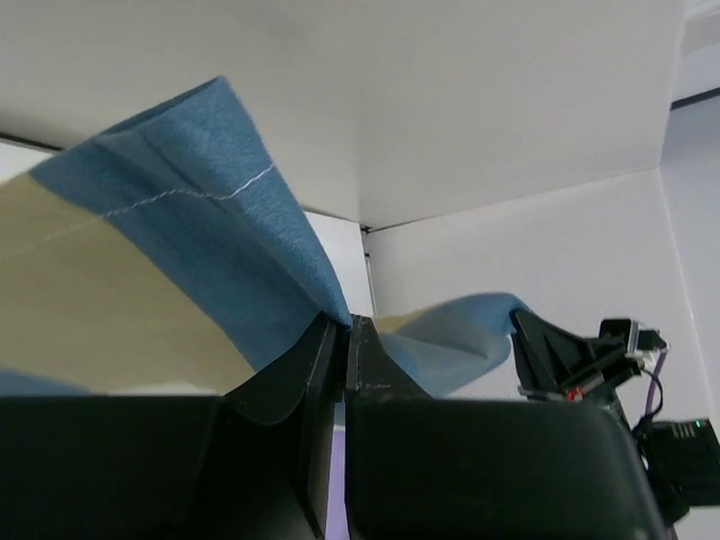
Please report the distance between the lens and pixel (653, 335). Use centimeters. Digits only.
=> 46.7
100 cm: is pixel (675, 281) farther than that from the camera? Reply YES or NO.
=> NO
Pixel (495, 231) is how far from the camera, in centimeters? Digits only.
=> 89.1
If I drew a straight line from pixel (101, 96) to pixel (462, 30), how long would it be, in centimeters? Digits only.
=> 30.5
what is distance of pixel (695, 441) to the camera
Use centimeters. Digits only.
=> 39.1
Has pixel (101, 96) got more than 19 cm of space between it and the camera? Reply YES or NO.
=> YES
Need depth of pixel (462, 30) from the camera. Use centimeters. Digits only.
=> 33.8
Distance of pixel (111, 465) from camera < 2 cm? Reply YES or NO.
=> NO
